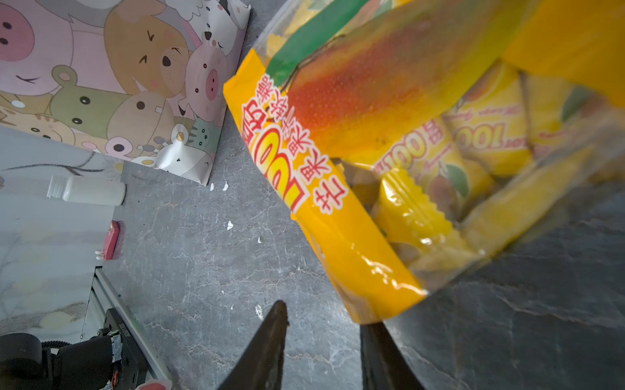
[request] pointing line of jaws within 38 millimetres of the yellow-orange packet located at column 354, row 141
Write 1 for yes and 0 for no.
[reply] 0
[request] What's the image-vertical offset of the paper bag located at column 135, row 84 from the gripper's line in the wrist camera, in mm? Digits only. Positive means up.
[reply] 77
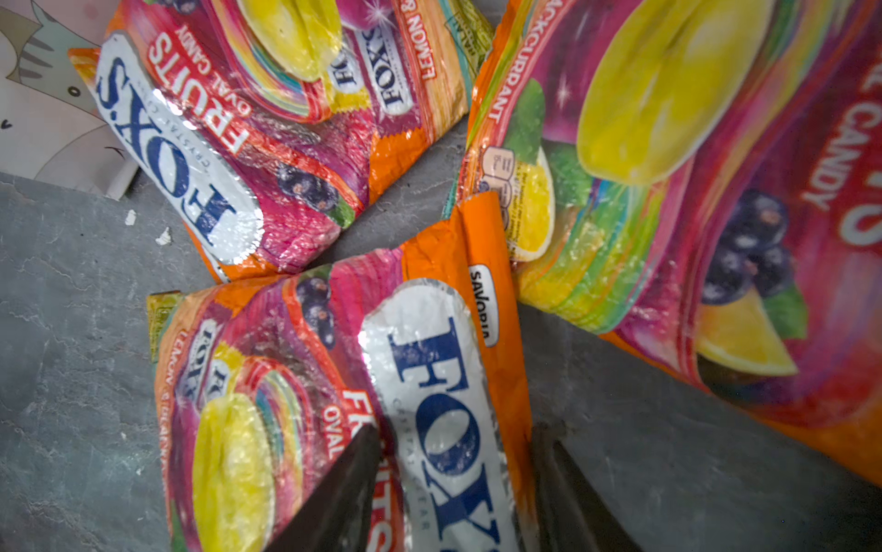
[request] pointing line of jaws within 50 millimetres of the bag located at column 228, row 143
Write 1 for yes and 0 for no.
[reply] 0
